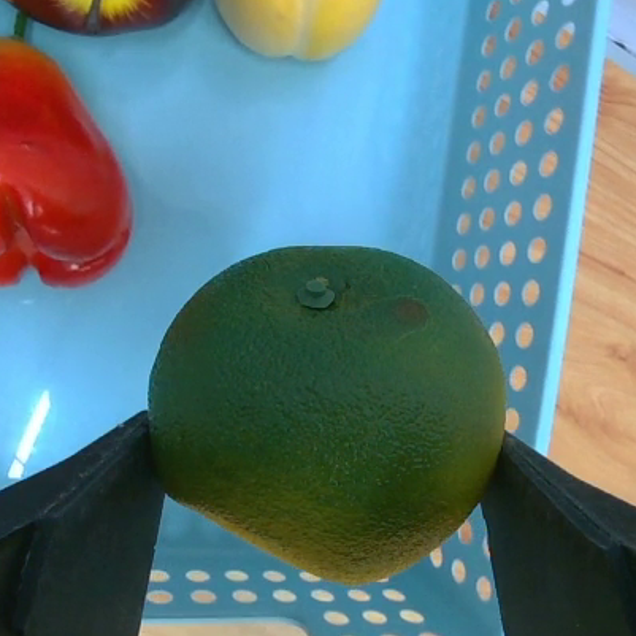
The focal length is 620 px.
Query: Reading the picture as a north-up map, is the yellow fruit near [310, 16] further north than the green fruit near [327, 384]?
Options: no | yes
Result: yes
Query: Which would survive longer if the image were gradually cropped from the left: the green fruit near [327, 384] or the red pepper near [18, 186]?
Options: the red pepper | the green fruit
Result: the green fruit
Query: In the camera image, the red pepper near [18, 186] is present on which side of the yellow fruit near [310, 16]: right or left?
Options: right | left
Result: left
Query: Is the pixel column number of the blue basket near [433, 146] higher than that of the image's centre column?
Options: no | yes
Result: yes
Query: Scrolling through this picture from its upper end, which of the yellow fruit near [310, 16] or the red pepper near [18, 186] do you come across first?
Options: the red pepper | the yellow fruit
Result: the yellow fruit
